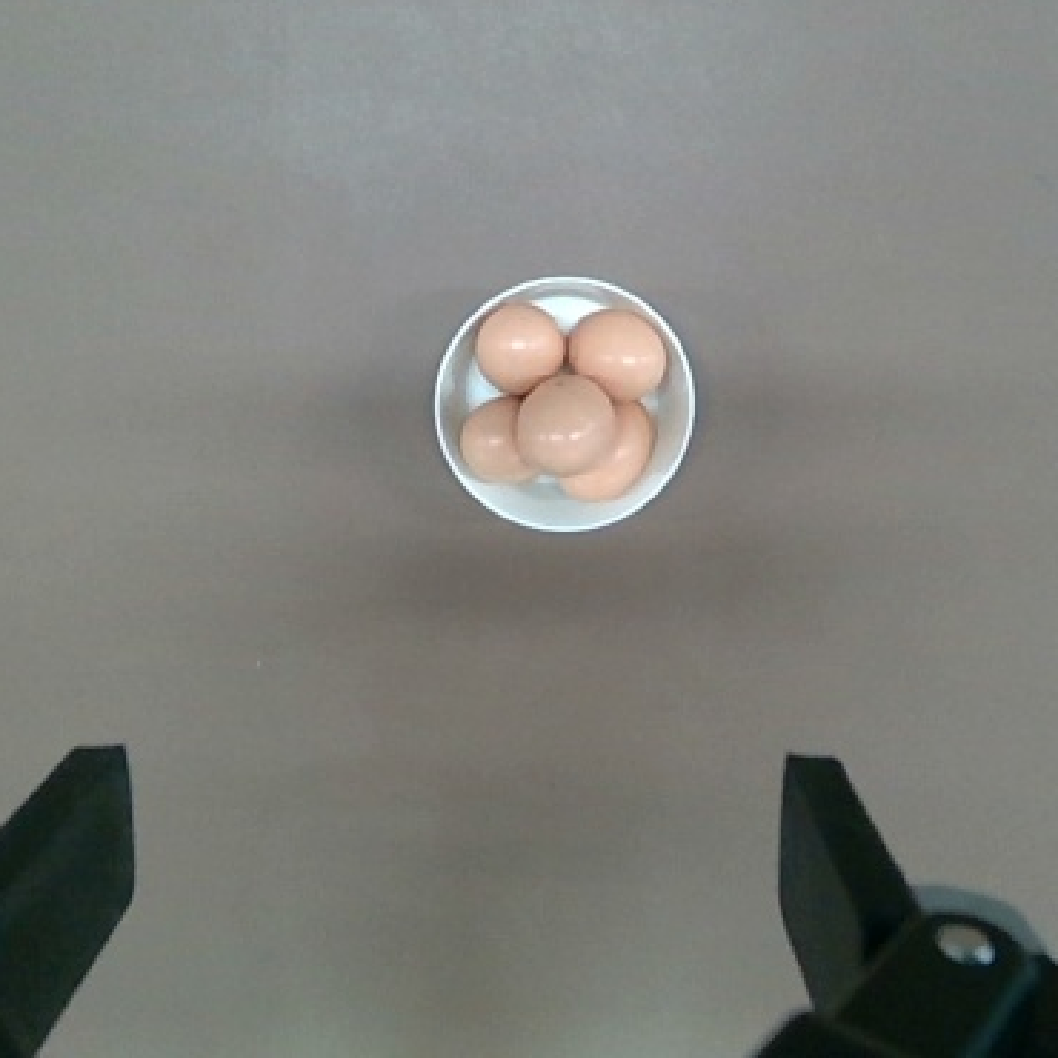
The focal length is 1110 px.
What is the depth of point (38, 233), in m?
0.54
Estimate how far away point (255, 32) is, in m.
0.53
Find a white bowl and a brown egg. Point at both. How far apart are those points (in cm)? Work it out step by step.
White bowl: pixel (541, 507), depth ≈ 52.8 cm
Brown egg: pixel (567, 416), depth ≈ 49.5 cm
Difference in the image plane ≈ 4.6 cm
Depth difference = 52.8 - 49.5 = 3.3 cm
Straight-line distance = √(difference in the image plane² + depth difference²) = √(4.6² + 3.3²) = 5.7 cm
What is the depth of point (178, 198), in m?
0.54
